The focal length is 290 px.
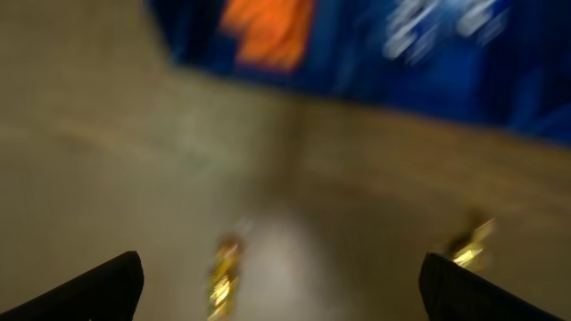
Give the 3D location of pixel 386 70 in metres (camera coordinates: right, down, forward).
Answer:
(0.061, -0.055, 0.173)

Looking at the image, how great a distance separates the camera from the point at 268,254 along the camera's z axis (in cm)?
20.8

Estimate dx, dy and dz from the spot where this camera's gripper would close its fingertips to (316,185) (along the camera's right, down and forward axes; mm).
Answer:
(23, -15, 106)

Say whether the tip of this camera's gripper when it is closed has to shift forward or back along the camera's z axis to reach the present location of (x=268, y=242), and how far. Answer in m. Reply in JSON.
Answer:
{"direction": "forward", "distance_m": 0.108}

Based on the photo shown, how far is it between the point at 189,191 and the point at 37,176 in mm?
106

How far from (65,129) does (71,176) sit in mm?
33

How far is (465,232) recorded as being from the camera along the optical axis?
0.687ft

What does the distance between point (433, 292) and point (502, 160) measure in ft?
0.540

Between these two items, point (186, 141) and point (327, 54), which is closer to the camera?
point (327, 54)

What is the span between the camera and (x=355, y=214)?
0.207 meters

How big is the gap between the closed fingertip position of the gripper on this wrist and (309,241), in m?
0.112

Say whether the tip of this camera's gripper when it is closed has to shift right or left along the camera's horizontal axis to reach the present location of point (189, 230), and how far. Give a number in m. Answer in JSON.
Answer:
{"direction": "left", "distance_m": 0.067}

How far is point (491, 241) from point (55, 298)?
0.819 ft

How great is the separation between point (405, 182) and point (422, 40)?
0.093 metres

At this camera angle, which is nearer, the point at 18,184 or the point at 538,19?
the point at 538,19

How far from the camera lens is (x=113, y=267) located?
80 millimetres

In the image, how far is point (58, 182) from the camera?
0.665 ft

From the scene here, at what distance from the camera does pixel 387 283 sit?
211 millimetres

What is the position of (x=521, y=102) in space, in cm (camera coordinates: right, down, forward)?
(13.6, -3.5, 16.5)

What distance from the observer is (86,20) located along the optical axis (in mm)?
197

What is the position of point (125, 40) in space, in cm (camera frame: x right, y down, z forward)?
(-10.8, -8.4, 19.8)

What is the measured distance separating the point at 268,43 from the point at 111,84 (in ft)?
0.376

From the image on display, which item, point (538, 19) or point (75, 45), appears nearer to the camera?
point (538, 19)

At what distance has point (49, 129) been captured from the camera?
200 mm

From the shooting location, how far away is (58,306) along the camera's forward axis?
0.200 ft
